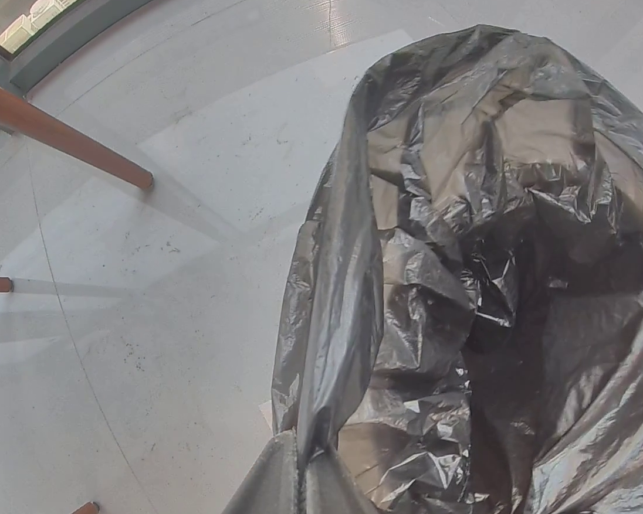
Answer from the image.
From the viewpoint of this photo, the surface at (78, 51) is 0.442 metres away.
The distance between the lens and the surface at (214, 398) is 0.359 metres.
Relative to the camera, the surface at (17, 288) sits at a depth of 0.380 metres.
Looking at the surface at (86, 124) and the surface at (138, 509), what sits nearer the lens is the surface at (138, 509).
